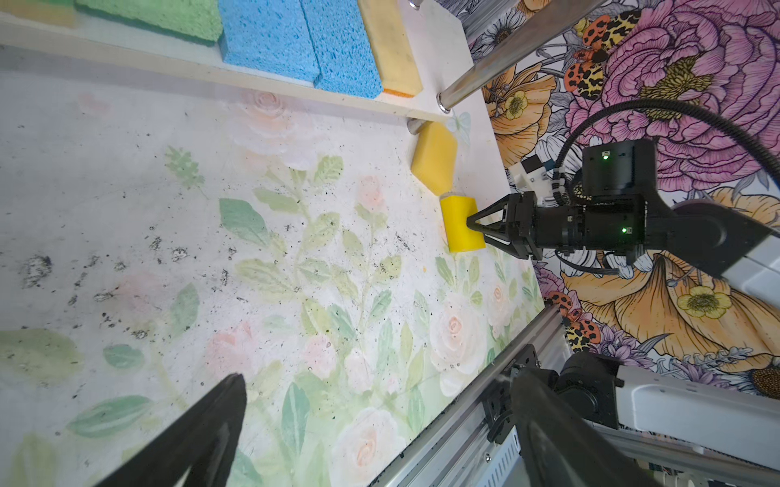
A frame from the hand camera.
Prompt: In this photo, is the gripper on the right or the left side of the rough yellow sponge at (437, 144)?
Response: Left.

Prompt: In the camera frame, which vertical direction should the end effector take to reach the rough yellow sponge at (437, 144): down or up?
Response: Up.

Prompt: To line up with the gripper, should the small-looking yellow sponge at (459, 207) travel right or left across the picture?
Response: Left.

Prompt: Does a 15 centimeters forward stroke of the gripper carry the fingertips past the small-looking yellow sponge at (459, 207)?
Response: No.

